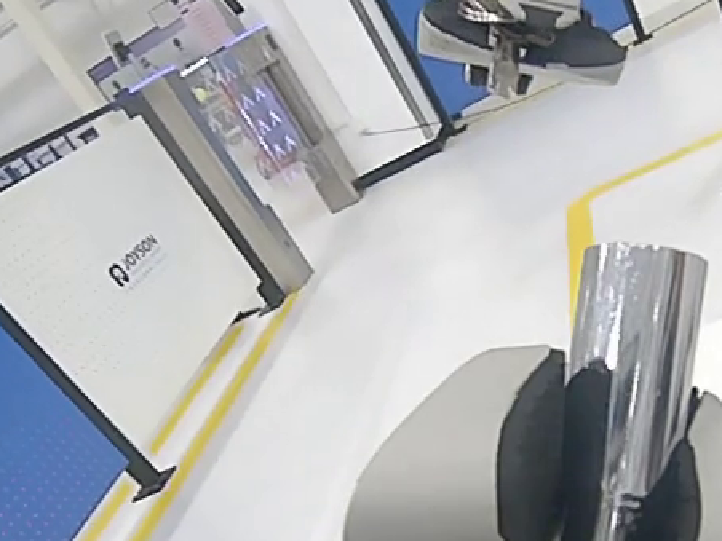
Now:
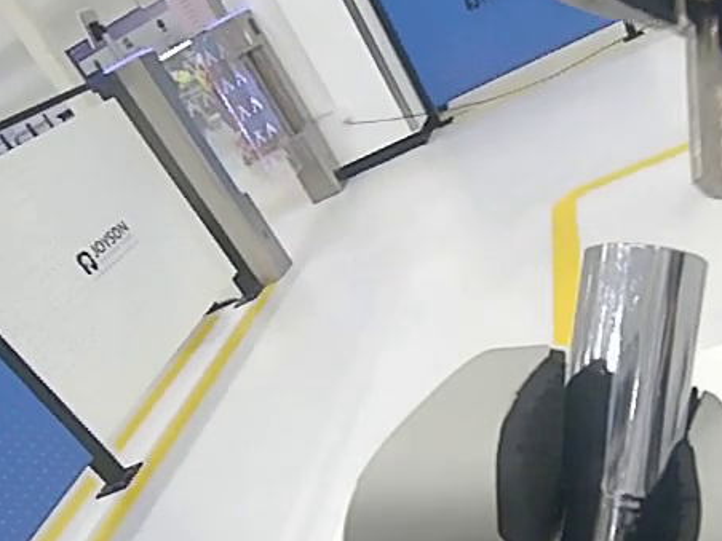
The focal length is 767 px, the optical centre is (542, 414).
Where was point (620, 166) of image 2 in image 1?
[632, 167]
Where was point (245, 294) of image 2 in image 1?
[269, 303]
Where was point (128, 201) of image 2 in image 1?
[155, 216]
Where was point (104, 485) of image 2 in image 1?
[140, 489]
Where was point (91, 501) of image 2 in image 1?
[128, 505]
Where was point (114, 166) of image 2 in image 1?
[140, 182]
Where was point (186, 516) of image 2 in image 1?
[218, 517]
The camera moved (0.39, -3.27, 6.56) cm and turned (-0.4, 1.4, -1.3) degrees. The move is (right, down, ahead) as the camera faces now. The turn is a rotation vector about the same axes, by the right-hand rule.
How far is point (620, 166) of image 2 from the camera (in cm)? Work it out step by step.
Match in image 1: (632, 167)
Lens distortion: small
Without the rotation = (632, 167) rotated by (0.4, -1.4, 1.3) degrees = (619, 164)
Shift in y = 164 - 166 = -2 px, too small to triangulate
Estimated depth ≈ 307.4 cm
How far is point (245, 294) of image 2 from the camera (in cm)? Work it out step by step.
Match in image 1: (269, 303)
Lens distortion: small
Without the rotation = (269, 303) rotated by (0.4, -1.4, 1.3) degrees = (250, 290)
Shift in x = 250 - 245 = 5 px, too small to triangulate
Estimated depth ≈ 384.0 cm
